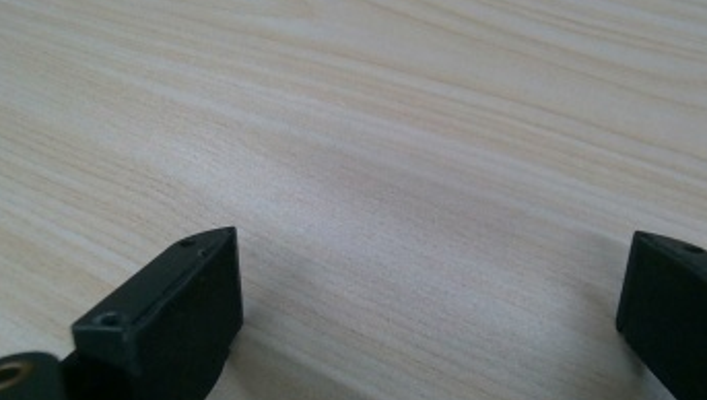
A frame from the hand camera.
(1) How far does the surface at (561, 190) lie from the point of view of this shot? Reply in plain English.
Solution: The surface at (561, 190) sits about 0.116 meters away.
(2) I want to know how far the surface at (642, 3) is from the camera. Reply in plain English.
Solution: 0.149 meters.
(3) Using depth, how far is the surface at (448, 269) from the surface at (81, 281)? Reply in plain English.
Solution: I'd say 0.089 meters.
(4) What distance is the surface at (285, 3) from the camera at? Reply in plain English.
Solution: The surface at (285, 3) sits about 0.158 meters away.
